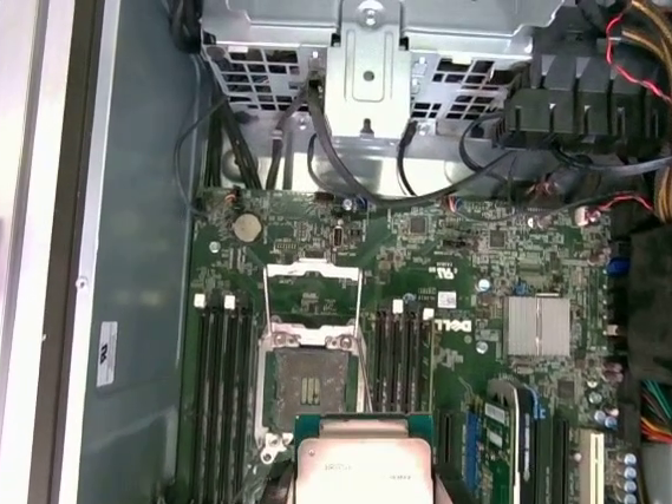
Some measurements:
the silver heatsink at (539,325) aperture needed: 46 millimeters
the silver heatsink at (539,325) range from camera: 325 millimeters
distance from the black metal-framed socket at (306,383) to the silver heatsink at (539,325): 167 millimeters
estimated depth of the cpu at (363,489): 145 millimeters
